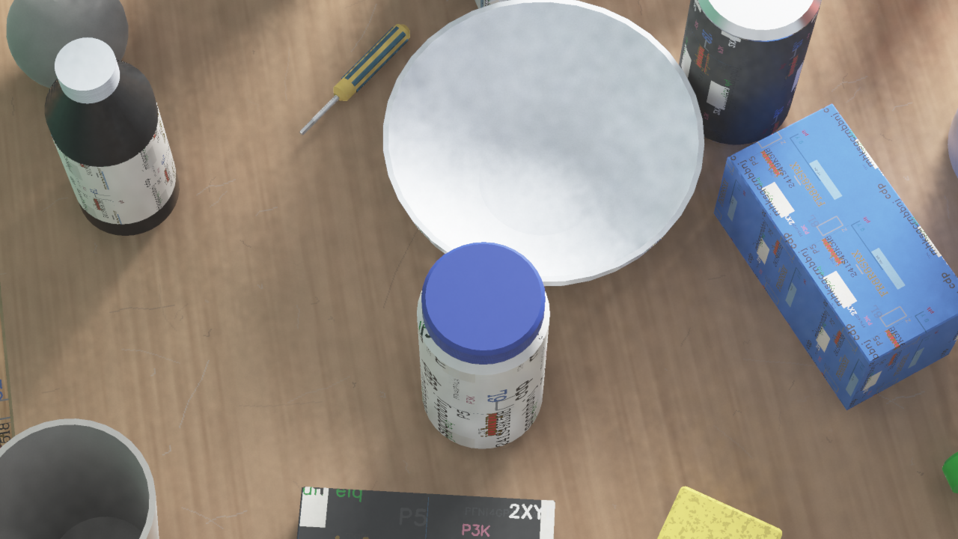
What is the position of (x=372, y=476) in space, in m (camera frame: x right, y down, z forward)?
(-0.056, 0.108, 1.060)

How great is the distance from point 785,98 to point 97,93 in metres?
0.37

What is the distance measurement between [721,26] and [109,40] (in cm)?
33.5

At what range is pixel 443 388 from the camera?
1.00 metres

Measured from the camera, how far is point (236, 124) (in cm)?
114.5

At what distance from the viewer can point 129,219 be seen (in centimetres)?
109.9

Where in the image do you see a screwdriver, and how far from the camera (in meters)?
(365, 68), 1.148 meters

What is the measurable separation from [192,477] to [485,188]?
22.6cm

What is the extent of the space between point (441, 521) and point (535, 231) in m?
0.18

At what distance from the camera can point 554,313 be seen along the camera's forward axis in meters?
1.10

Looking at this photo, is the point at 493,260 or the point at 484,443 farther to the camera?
the point at 484,443

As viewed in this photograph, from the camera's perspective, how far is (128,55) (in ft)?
3.82

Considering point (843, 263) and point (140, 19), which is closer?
point (843, 263)

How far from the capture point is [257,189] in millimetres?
1129

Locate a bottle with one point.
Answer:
(111,139)

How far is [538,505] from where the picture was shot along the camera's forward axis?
3.342 ft

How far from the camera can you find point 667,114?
1.11 meters

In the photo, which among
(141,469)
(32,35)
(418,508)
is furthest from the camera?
(32,35)

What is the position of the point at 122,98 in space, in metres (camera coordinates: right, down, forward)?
(-0.178, -0.086, 1.019)
